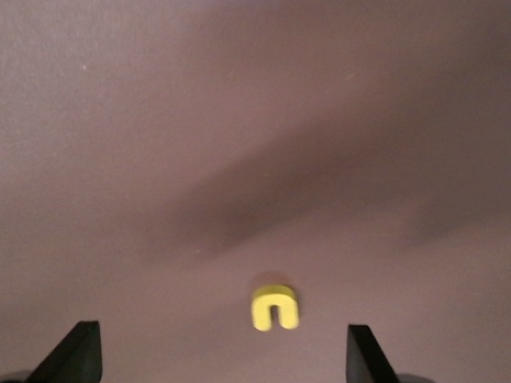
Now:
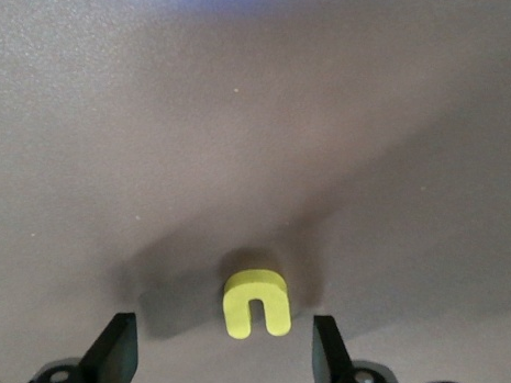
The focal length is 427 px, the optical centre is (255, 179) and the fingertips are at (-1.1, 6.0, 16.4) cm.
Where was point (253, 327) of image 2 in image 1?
[273, 323]
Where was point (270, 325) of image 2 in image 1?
[285, 322]
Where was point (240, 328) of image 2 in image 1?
[263, 324]
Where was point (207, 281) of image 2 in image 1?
[231, 292]
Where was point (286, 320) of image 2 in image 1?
[296, 319]
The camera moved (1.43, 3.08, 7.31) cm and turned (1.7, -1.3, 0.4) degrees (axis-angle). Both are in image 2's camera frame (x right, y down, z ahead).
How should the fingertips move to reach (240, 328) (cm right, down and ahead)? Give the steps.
Same point in image 1: (263, 324)
Lens distortion: small
Without the rotation = (263, 324) rotated by (-1.7, 1.3, -0.4) degrees = (274, 338)
Parallax in x = 274 − 240 = 34 px
Pixels from centre = 274 − 255 = 19 px
Depth = (focal length × move right − pixels from centre × move ahead) ÷ parallax = (427 × 1.43 − 19 × 7.31) ÷ 34 = (610.61 − 138.89) ÷ 34 = 471.72 ÷ 34 = 13.9 cm
Right of the camera = (x − centre x) × depth ÷ focal length = (240 − 255) × 13.9 ÷ 427 = -0.5 cm
Down from the camera = (y − centre y) × depth ÷ focal length = (328 − 179) × 13.9 ÷ 427 = 4.9 cm
Offset = (right, down, depth) − fingertips = (-0.5, 4.9, 13.9) − (-1.1, 6.0, 16.4) = (0.6, -1.1, -2.5) cm
Between the fingers? maybe
